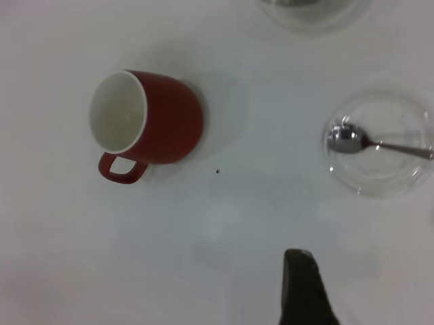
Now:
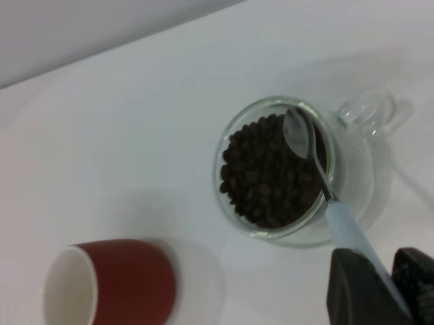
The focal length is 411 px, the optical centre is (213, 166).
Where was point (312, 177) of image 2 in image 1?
out of view
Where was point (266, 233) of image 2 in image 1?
out of view
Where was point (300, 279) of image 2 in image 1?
[311, 63]
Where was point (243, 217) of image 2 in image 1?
out of view
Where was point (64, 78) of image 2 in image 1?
out of view
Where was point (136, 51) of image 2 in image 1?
out of view
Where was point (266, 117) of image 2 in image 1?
out of view
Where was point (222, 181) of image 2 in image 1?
out of view
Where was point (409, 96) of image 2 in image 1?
out of view
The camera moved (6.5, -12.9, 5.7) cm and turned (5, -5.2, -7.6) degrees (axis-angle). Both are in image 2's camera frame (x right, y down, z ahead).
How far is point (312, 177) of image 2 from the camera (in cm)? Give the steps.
Match in image 1: out of view, so can't triangulate
Estimated depth ≈ 24.4 cm
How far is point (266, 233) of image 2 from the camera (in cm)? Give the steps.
Match in image 1: out of view, so can't triangulate
Estimated depth ≈ 24.8 cm
